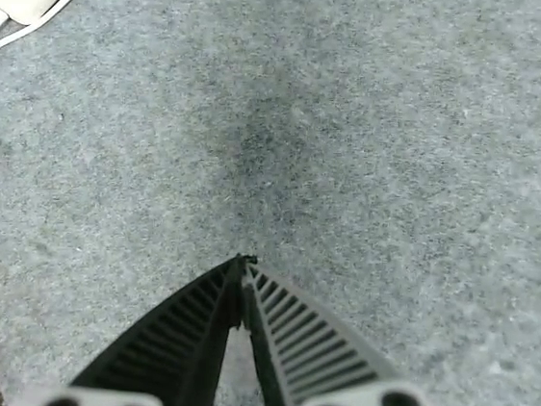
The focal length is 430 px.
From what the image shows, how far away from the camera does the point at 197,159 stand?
0.752 feet

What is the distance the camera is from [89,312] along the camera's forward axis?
207 millimetres

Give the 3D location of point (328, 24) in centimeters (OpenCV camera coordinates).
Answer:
(3.3, -10.2, 25.1)

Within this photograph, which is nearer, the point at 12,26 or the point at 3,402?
the point at 3,402

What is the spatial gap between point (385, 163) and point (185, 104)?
11.2 cm

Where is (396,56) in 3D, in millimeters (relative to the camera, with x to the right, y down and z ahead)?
(69, -81, 242)

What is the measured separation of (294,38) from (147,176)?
0.114 meters

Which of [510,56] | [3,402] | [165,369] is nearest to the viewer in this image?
[165,369]

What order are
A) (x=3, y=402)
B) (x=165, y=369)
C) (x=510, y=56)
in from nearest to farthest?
(x=165, y=369) → (x=3, y=402) → (x=510, y=56)

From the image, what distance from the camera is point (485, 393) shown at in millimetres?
190

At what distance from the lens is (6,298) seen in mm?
211

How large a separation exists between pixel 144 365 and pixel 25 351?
15.2 centimetres

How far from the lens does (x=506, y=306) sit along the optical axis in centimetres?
20.0

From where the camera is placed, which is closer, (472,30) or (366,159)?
(366,159)

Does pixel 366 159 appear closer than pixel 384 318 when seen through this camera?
No

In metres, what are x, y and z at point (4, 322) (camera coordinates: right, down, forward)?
(-0.129, 0.058, 0.207)

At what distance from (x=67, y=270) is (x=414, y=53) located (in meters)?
0.216

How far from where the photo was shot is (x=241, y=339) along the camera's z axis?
0.658ft

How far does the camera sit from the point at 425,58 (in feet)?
0.792

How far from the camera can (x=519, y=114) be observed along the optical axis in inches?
9.01

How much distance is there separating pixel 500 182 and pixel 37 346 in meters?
0.238

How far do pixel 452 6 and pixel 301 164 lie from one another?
0.129m

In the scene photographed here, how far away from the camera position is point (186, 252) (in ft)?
0.703
